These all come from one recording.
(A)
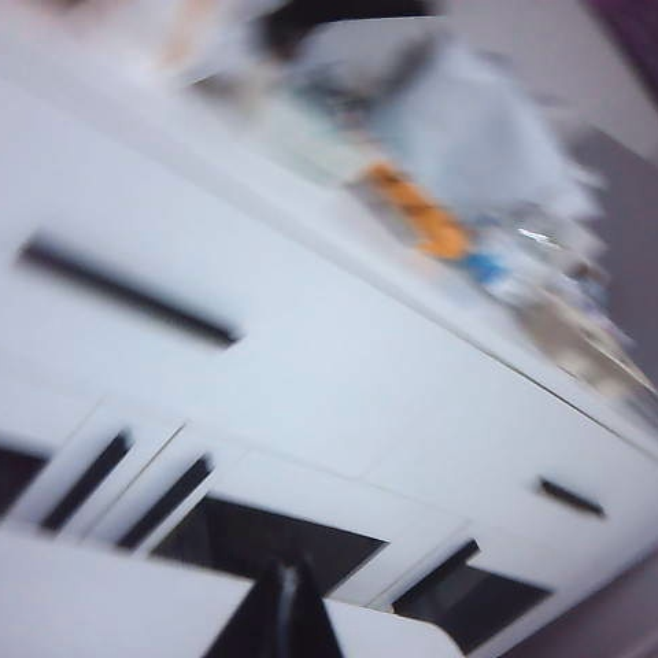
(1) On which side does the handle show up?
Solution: left
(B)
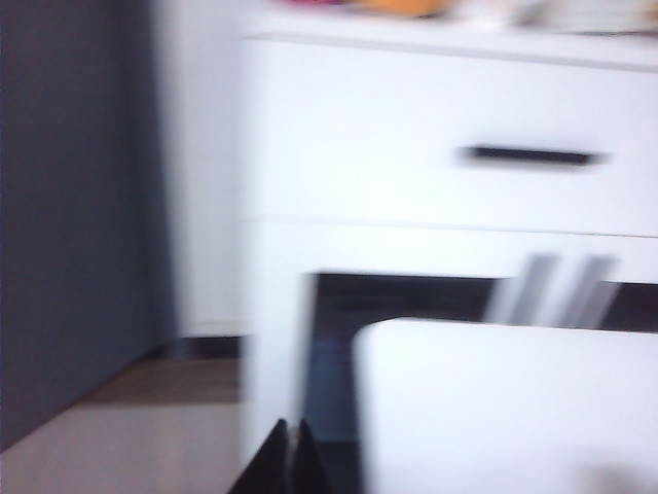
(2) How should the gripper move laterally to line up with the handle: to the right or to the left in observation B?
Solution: right
